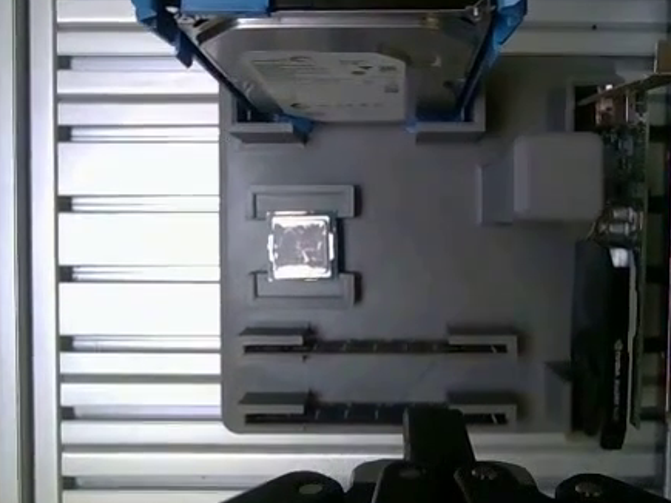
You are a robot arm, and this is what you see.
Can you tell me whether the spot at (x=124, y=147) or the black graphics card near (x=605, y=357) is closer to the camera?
the black graphics card near (x=605, y=357)
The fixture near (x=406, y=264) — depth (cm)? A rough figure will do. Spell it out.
thirty-three centimetres
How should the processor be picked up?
Grip it gently by its edges and avoid touching the contacts on its underside.
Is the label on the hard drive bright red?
No, the label is whitish.
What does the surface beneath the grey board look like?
It is a light, metallic-looking surface with parallel grooves running across it.
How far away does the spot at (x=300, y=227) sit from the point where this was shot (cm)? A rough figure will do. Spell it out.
thirty-two centimetres
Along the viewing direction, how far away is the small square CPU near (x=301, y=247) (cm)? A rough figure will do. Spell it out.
thirty-two centimetres
